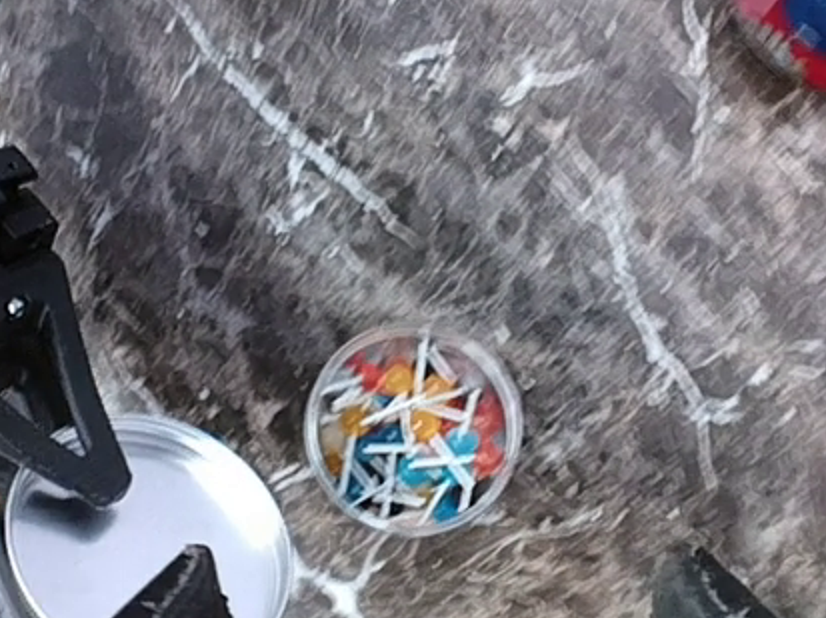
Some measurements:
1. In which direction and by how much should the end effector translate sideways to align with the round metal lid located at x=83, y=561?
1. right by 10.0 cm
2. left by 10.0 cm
2
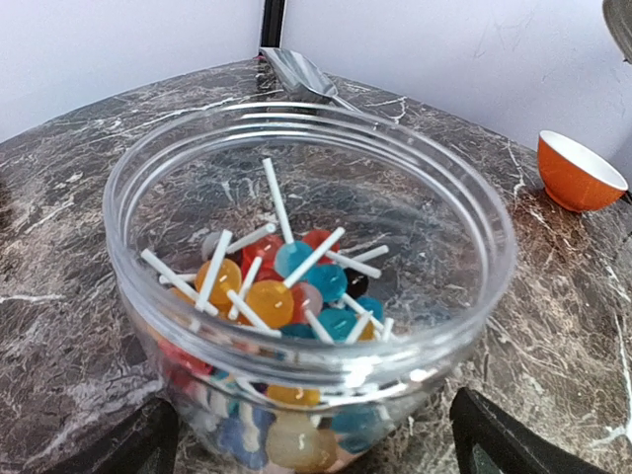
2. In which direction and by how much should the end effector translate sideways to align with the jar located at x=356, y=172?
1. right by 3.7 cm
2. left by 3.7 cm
1
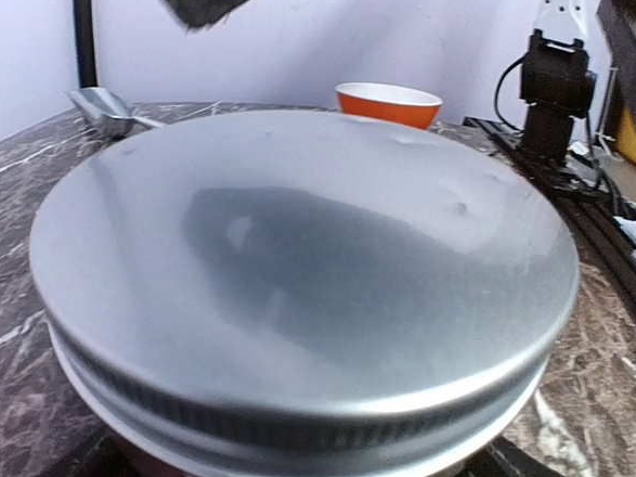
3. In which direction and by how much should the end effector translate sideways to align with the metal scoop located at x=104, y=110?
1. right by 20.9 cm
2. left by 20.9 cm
2
